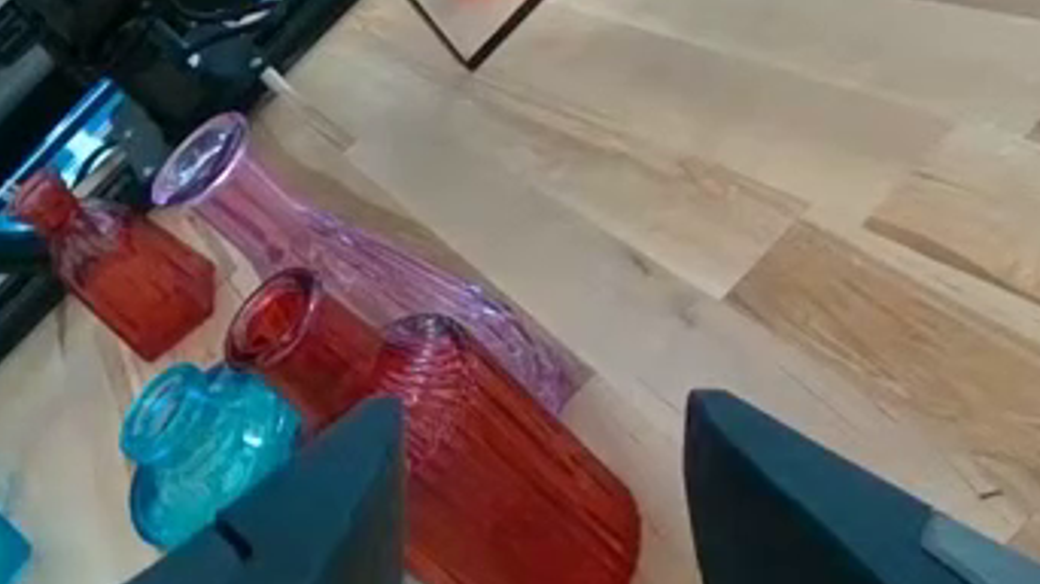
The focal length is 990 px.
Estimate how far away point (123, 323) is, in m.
0.542
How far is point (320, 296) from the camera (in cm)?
24.6
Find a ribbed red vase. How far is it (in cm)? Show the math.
Location: (302, 339)
Endpoints: (270, 385), (345, 305)
Size in the image = sqrt((345 - 270)^2 + (385 - 305)^2) = 110 px
Actual size ≈ 2.7 cm
Distance = focal length * actual size / size in the image = 990 * 2.7 / 110 = 24.3 cm
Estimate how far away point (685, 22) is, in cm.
43.9
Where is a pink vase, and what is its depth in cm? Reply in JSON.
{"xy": [214, 184], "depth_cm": 26.6}
